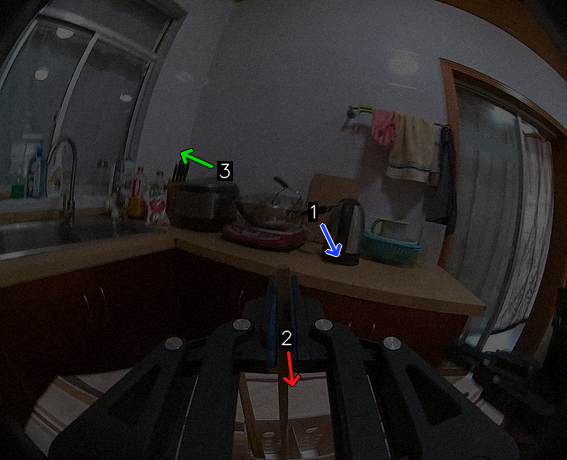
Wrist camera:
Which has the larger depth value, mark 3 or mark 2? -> mark 3
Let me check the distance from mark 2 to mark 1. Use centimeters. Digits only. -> 45.8
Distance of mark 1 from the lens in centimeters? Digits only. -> 74.4
